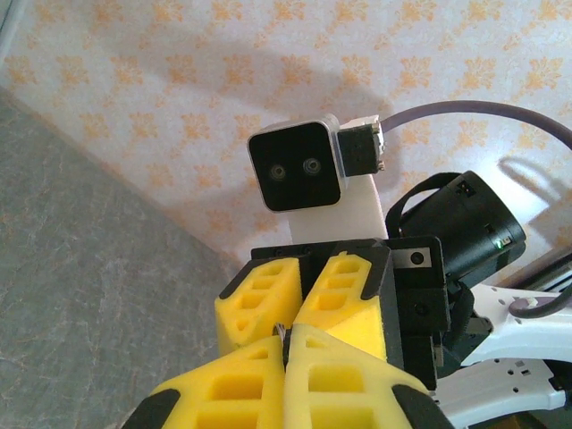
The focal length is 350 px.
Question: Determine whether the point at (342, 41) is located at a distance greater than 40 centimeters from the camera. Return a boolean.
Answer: True

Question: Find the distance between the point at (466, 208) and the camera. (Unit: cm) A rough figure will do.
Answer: Approx. 21 centimeters

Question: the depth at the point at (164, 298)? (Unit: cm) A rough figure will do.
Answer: Approx. 52 centimeters

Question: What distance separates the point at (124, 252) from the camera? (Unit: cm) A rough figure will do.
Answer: Approx. 53 centimeters

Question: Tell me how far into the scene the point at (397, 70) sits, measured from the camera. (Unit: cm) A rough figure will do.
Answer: Approx. 55 centimeters

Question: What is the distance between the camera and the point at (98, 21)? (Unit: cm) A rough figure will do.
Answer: Approx. 55 centimeters

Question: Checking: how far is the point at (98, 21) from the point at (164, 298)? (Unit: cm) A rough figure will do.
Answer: Approx. 45 centimeters

